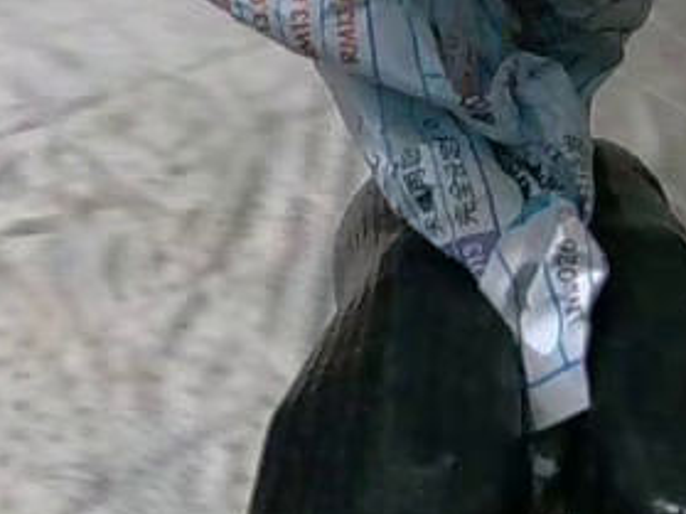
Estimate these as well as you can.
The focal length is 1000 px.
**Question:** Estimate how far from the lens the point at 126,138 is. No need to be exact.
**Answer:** 0.68 metres

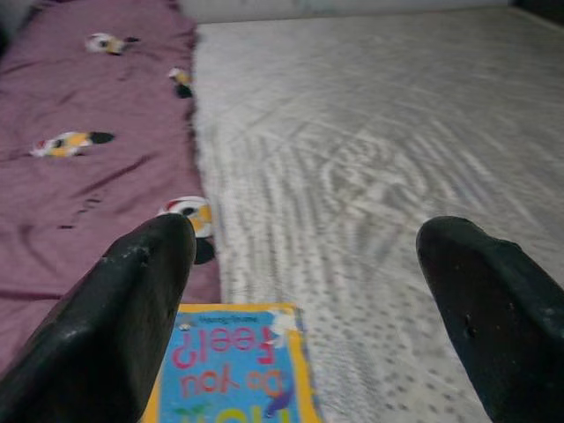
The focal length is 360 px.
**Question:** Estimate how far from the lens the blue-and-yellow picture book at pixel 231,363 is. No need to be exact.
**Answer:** 0.37 metres

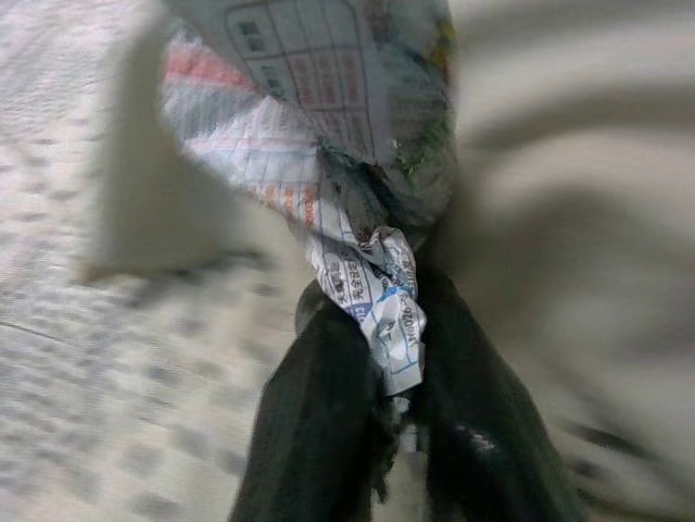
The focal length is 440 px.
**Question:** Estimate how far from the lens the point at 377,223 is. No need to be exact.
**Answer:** 0.07 metres

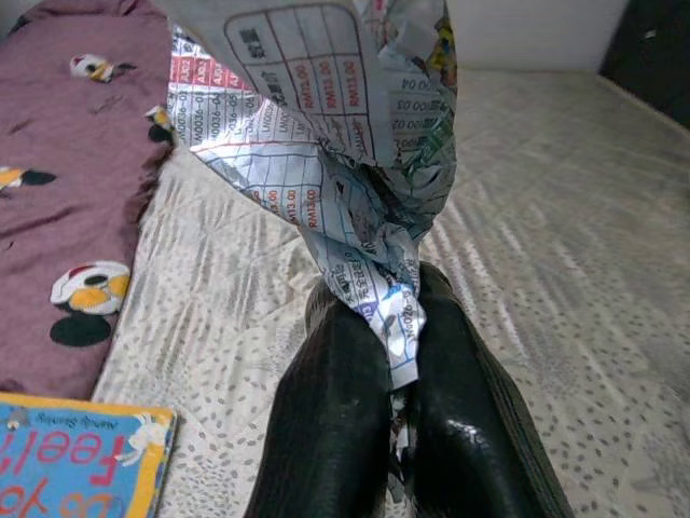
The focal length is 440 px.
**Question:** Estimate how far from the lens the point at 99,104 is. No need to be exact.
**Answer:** 0.91 metres

